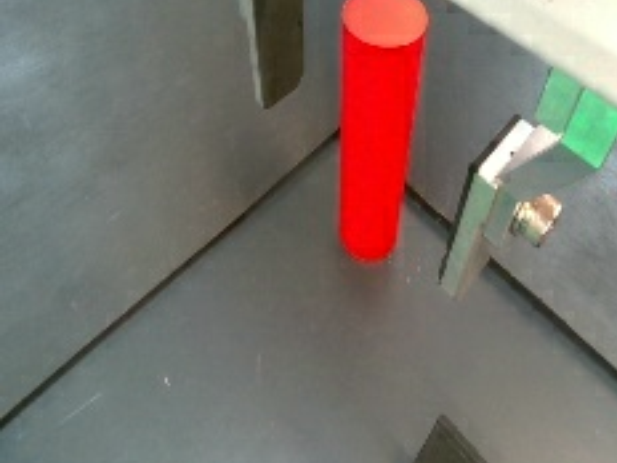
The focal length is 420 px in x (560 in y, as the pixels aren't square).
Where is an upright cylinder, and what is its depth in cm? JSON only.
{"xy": [378, 126], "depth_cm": 25.8}
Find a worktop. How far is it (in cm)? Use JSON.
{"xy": [187, 413], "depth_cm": 28.6}
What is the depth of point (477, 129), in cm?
34.1
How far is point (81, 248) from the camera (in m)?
0.297
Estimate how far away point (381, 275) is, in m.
0.339
